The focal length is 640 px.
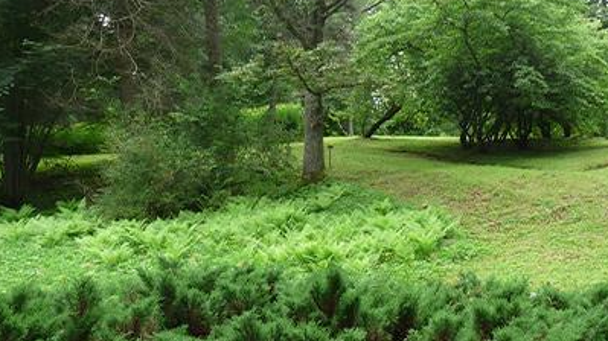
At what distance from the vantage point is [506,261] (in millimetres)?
7542

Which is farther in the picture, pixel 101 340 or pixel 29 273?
pixel 29 273

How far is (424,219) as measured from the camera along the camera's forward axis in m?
9.10

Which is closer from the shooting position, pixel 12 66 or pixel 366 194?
pixel 366 194

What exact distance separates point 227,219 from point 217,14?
7795 millimetres

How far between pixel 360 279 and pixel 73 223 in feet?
24.7

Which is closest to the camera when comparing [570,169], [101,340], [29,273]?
[101,340]

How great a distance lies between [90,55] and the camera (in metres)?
15.0

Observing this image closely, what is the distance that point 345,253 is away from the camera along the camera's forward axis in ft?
25.5

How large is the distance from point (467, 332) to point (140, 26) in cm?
1331

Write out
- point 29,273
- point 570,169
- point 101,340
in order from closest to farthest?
1. point 101,340
2. point 29,273
3. point 570,169

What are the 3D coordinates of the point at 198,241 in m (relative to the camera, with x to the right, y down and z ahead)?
(-1.47, 1.00, 9.22)

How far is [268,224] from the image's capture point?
9734 mm

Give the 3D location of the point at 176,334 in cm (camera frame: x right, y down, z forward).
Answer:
(-68, 88, 352)

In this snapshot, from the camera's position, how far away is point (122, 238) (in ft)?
31.3

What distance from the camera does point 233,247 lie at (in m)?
8.92

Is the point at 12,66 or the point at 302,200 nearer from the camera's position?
the point at 302,200

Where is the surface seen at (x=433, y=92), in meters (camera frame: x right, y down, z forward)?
(3.33, -2.01, 16.11)

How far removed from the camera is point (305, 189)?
12.4 metres

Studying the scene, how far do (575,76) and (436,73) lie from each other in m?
3.32

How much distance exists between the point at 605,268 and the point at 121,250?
6034 mm

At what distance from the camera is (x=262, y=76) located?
39.4ft

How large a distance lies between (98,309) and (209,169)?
818 cm
